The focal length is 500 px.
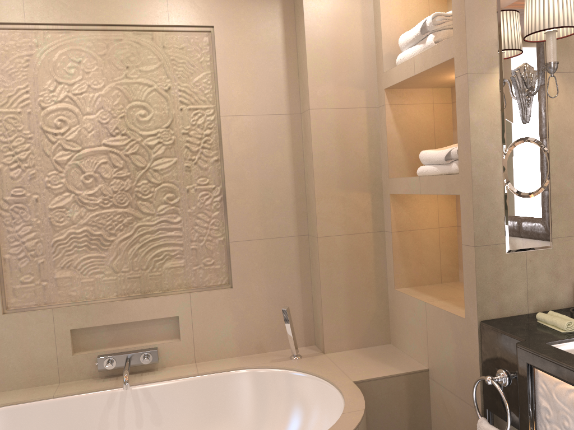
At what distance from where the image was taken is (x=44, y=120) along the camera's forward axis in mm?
2324

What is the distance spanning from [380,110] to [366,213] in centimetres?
53

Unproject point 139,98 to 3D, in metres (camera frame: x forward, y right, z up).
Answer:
(2.43, -0.72, 0.57)

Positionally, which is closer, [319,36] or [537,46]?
[537,46]

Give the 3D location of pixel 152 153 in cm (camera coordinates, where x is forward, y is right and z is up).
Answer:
(246, -67, 30)

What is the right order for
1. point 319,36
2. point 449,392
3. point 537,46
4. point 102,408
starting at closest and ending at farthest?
point 537,46 → point 449,392 → point 102,408 → point 319,36

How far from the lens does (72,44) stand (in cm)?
234

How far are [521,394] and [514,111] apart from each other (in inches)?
39.8

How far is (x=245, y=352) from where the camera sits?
2587 millimetres

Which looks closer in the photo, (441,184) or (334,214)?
(441,184)

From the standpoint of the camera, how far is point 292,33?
257 cm

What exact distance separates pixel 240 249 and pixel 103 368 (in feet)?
2.83

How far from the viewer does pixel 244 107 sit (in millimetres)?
2528

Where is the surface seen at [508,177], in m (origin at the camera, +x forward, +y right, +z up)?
(1.87, 0.83, 0.14)

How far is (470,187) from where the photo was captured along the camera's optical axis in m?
1.85

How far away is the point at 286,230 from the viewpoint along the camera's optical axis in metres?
2.61

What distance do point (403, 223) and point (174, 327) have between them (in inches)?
50.5

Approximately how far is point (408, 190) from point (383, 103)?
0.48m

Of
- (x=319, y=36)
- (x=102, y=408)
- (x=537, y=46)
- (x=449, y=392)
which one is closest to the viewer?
(x=537, y=46)

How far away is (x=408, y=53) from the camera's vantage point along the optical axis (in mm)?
2243

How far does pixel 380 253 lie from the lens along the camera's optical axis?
2.59 meters

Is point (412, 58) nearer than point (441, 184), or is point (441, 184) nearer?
point (441, 184)

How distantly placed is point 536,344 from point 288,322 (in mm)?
1165
